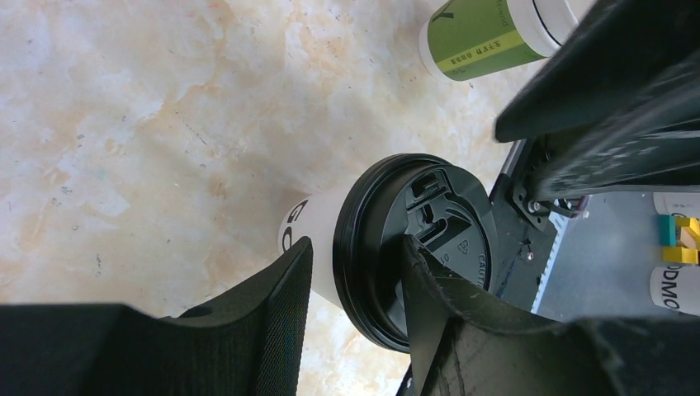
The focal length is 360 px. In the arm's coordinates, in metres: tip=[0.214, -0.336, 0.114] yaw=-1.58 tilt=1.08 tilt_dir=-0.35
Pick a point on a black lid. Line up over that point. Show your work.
Black lid: at (416, 197)
Spot straight below the gripper: (355, 244)
Gap right in the image ~ 0.019 m
Gap up in the image ~ 0.019 m
Image right, in the arm's axes = (cos(yaw), sin(yaw)) = (cos(-1.58), sin(-1.58)) = (-0.009, -1.000)
Image up, in the arm's axes = (-sin(yaw), cos(yaw)) = (1.000, -0.009)
Move = gap right * image right + gap up * image up = 0.019 * (-0.009, -1.000) + 0.019 * (1.000, -0.009) = (0.019, -0.019) m
Target = tip + move = (0.214, -0.336) + (0.019, -0.019) = (0.233, -0.355) m
Length of the move = sqrt(0.019**2 + (-0.019)**2) = 0.027 m
Lined up already (within 0.02 m)? 0.027 >= 0.02, so no
